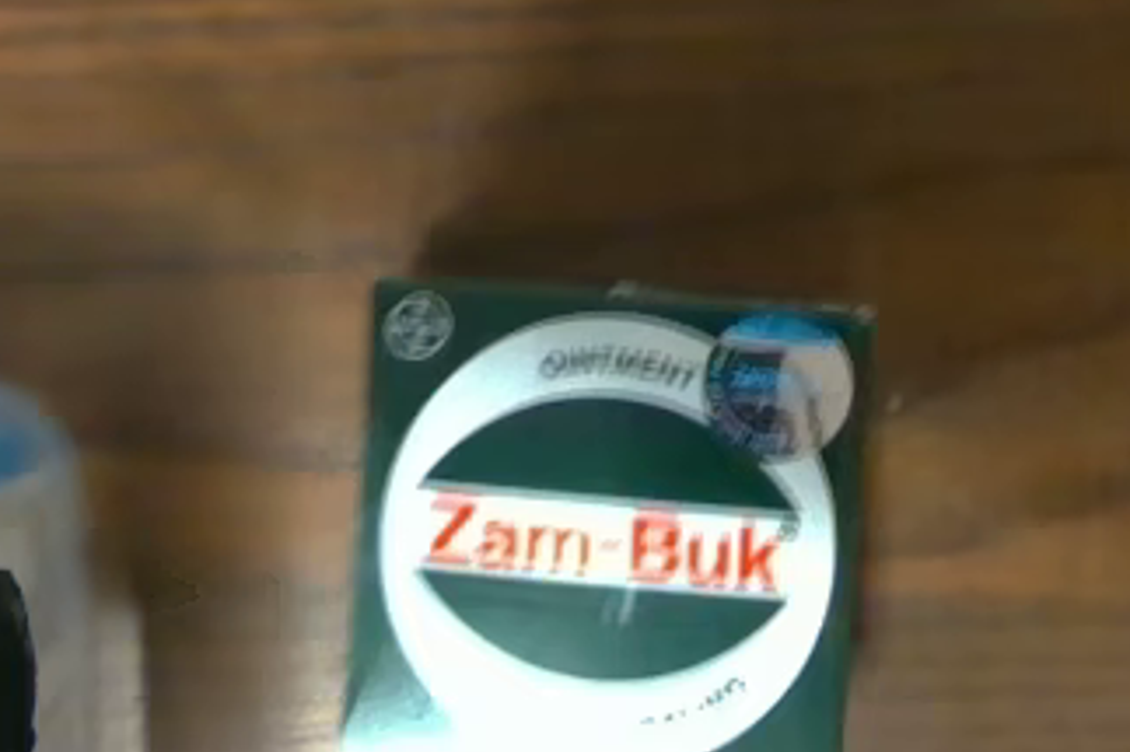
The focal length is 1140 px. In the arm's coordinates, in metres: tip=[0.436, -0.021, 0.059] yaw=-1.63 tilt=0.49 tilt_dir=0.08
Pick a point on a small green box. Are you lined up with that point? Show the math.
Small green box: at (610, 508)
Where the gripper would land: (614, 561)
Error right in the image ≈ 0.000 m
Error up in the image ≈ 0.006 m
Image right, in the arm's axes = (cos(yaw), sin(yaw)) = (cos(-1.63), sin(-1.63)) = (-0.059, -0.998)
Image up, in the arm's axes = (-sin(yaw), cos(yaw)) = (0.998, -0.059)
Move = error right × image right + error up × image up = 0.000 × (-0.059, -0.998) + 0.006 × (0.998, -0.059) = (0.006, 0.000) m
Target = tip + move = (0.436, -0.021) + (0.006, 0.000) = (0.442, -0.021) m
Distance to move = √(0.006² + 0.000²) = 0.006 m
Lined up (within 0.02 m)? 0.006 < 0.02, so yes
